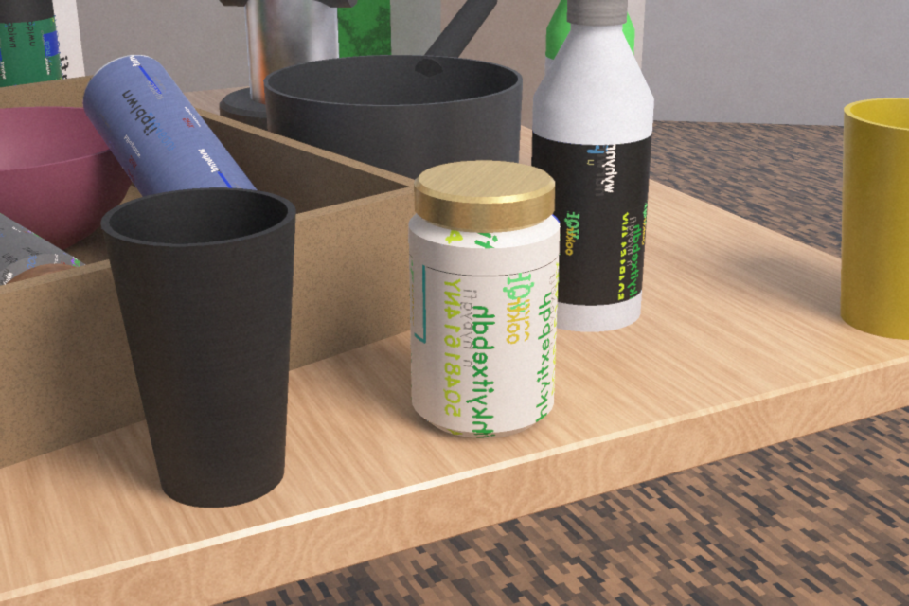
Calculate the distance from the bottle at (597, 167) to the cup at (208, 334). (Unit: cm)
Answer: 23.9
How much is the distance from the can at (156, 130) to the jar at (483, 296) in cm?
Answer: 25.5
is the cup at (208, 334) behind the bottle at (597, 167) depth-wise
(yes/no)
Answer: no
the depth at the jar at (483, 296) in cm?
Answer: 47.1
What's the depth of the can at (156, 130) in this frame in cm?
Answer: 63.2
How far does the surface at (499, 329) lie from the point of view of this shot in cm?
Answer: 47.7
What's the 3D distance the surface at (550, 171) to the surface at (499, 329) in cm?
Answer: 13.8
